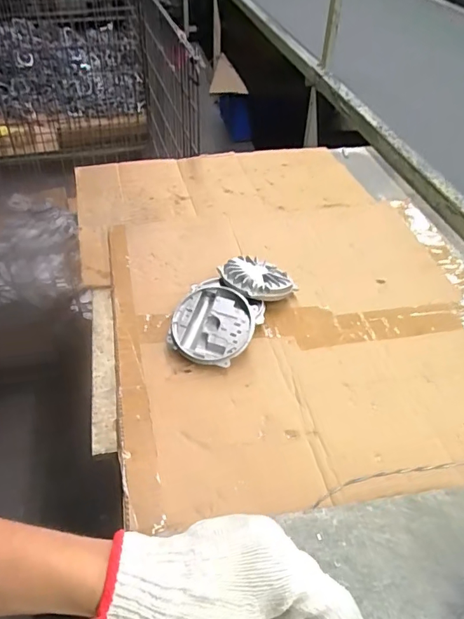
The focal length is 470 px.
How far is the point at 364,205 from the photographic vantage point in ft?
3.10

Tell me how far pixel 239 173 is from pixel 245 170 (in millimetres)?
21

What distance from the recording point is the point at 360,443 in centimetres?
53.9

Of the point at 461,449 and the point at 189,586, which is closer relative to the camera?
the point at 189,586

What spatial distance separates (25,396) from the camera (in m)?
1.40

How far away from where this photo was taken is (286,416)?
0.56 meters

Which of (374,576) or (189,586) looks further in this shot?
(374,576)

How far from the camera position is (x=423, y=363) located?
0.63 m

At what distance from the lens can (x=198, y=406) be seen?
564mm

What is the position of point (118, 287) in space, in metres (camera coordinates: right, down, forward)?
(-0.181, -0.033, 0.747)

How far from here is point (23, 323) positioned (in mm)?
1397

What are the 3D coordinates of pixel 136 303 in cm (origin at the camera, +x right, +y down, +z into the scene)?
(-14.6, -0.8, 71.7)

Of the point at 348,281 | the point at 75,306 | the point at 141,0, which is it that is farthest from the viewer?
the point at 141,0

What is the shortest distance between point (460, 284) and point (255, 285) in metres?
0.34

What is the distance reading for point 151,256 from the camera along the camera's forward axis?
2.615ft

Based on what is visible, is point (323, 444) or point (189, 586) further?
point (323, 444)

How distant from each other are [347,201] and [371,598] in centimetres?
75.2

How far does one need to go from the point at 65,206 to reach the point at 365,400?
195.9 cm

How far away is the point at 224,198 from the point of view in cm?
97.9

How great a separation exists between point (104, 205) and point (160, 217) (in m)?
0.14

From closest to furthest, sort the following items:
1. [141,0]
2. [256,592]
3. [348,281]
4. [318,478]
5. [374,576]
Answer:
[256,592] → [374,576] → [318,478] → [348,281] → [141,0]

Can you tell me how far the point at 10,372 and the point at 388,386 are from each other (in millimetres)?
1183

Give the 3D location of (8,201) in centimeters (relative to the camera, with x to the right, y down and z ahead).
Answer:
(-107.9, -51.2, 228.6)
